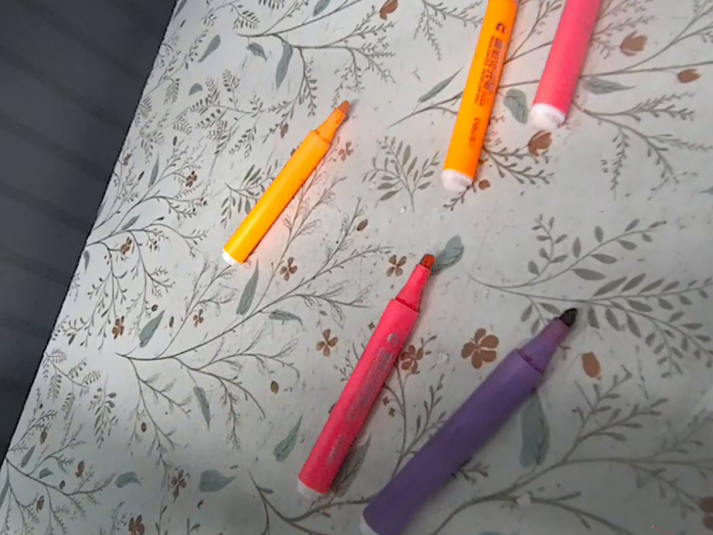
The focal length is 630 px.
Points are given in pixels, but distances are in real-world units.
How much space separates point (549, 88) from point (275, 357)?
196 millimetres

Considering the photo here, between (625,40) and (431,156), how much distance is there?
0.102 m

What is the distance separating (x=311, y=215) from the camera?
387 mm

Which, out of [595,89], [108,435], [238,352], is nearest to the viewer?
[595,89]

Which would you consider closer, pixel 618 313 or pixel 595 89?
pixel 618 313

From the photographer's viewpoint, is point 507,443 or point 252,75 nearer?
point 507,443

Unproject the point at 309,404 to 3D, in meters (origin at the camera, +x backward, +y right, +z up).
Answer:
(-0.331, -0.026, -0.068)

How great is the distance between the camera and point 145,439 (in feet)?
1.363

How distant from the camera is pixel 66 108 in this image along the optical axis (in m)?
0.633

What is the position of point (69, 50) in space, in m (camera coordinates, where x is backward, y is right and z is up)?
(-0.634, -0.297, 0.210)

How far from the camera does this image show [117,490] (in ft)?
1.367

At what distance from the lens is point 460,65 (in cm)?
34.8

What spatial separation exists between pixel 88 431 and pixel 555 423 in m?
0.366

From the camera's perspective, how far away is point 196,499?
0.363 metres

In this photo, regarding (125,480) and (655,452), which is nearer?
(655,452)

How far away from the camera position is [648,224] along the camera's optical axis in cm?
24.9

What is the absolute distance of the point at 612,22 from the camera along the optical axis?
0.293 metres

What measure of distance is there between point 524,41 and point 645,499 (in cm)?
20.9

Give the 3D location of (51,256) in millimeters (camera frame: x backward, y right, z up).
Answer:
(-627, -313, 11)

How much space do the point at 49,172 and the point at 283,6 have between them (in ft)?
0.981

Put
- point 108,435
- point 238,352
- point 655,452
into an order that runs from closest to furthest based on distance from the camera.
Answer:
1. point 655,452
2. point 238,352
3. point 108,435

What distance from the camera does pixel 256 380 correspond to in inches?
14.38

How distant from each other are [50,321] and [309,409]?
0.413 m
